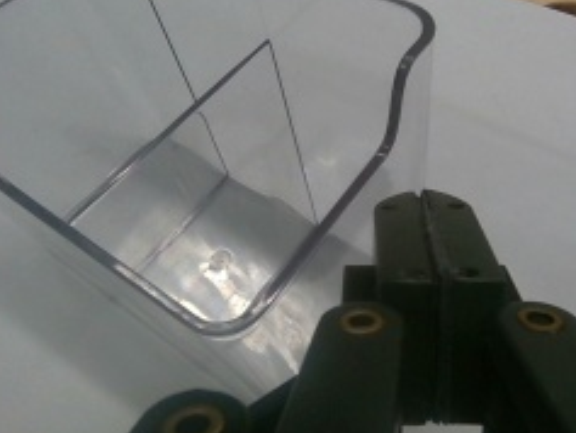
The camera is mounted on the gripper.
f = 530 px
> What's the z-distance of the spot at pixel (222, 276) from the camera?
0.181 metres.
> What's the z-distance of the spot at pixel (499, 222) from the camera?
0.170 metres.
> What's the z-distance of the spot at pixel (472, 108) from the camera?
0.199 metres.
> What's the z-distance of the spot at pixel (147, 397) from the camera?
0.163 metres.
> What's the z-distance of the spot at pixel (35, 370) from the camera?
0.175 metres.
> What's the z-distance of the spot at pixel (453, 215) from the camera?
0.097 metres.
